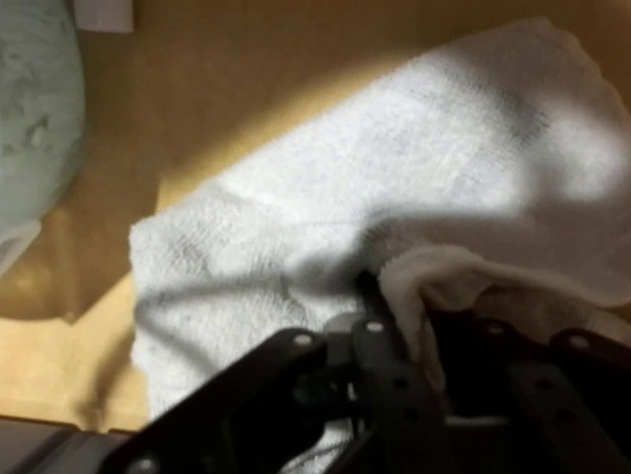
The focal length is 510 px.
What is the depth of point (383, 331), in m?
0.13
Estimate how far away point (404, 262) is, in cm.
15.4
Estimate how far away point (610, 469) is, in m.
0.07
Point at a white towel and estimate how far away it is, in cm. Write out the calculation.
Position in the image: (417, 152)
Edge pixels: (360, 90), (420, 329)
Size in the image = sqrt((420 - 360)^2 + (329 - 90)^2) = 246 px
Physical size ≈ 7.8 cm
Depth = focal length * physical size / size in the image = 510 * 7.8 / 246 = 16.2 cm
